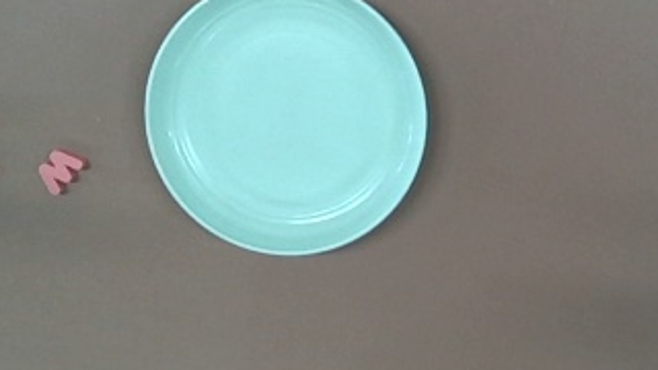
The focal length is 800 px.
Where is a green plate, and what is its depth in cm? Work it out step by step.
Location: (286, 97)
Opposite edges: (147, 115), (426, 115)
Span in the image = 426 − 147 = 279 px
Physical span ≈ 19.8 cm
Depth = focal length × physical span / span in the image = 800 × 19.8 / 279 = 56.8 cm
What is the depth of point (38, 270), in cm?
61.9
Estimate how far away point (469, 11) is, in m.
0.56
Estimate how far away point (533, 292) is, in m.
0.59
